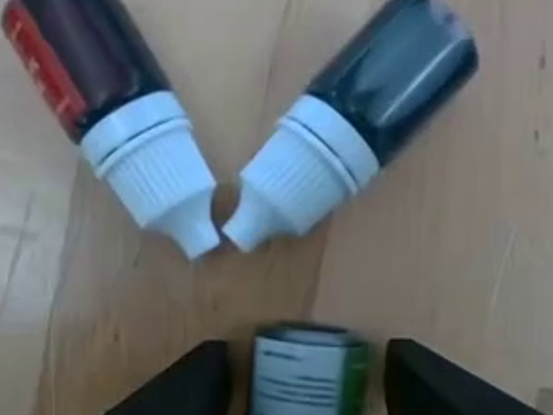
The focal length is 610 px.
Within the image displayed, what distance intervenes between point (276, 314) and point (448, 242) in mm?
31

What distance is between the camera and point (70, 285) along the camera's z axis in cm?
9.9

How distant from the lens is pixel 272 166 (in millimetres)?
91

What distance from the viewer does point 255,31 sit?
0.104 meters

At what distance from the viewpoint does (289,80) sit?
4.08 inches

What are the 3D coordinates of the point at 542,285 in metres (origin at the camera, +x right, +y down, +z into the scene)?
(0.045, 0.013, 0.104)

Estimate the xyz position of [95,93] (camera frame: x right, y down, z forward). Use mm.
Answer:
(-25, -16, 86)

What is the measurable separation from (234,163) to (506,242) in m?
0.048

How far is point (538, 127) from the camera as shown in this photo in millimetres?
106

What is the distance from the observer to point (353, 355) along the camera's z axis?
0.090m

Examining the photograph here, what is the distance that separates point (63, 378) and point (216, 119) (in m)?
0.050

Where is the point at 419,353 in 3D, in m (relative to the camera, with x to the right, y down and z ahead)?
(0.023, 0.023, 0.096)

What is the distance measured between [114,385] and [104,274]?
1.9 centimetres

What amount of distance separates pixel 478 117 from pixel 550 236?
24mm

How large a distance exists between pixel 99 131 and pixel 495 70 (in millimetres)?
66

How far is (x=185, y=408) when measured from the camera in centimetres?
7.5

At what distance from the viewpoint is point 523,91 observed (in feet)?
0.348

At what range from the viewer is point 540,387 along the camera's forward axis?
10.3 centimetres
